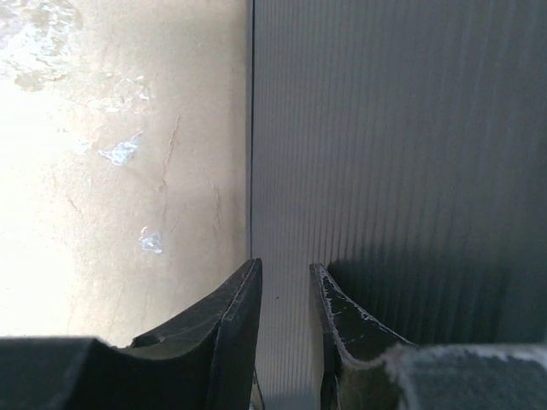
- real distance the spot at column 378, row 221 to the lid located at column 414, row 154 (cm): 3
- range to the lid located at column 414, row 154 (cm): 10
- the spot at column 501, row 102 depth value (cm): 8
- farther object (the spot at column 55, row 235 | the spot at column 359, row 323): spot at column 55, row 235
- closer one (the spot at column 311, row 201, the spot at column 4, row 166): spot at column 311, row 201
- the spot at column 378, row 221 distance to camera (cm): 12
